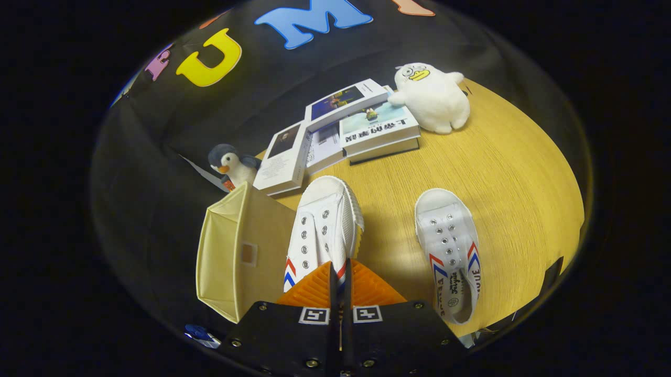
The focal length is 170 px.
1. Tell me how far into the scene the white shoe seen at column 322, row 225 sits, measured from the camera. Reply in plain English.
Its depth is about 6.1 inches.
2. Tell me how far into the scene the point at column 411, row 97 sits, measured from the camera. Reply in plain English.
Its depth is about 10.9 inches.
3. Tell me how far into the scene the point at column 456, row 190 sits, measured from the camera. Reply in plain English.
Its depth is about 9.9 inches.
